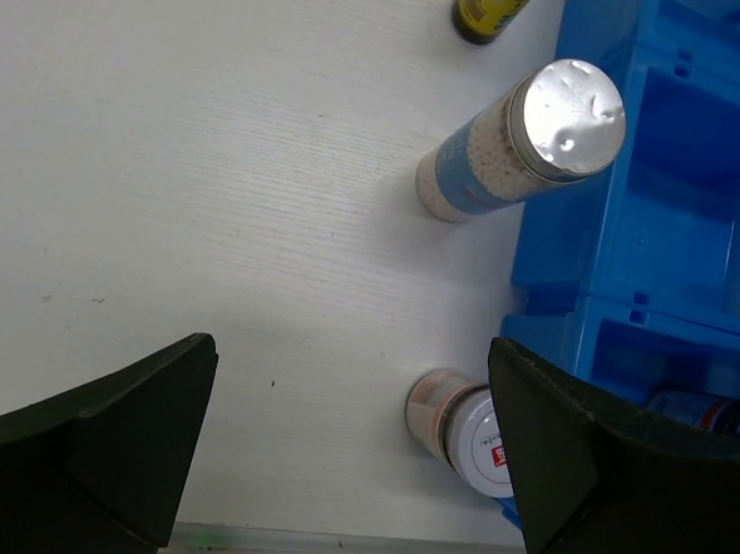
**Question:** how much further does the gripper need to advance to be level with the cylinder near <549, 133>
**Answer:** 12.1 cm

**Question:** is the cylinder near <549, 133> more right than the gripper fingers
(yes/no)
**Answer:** Yes

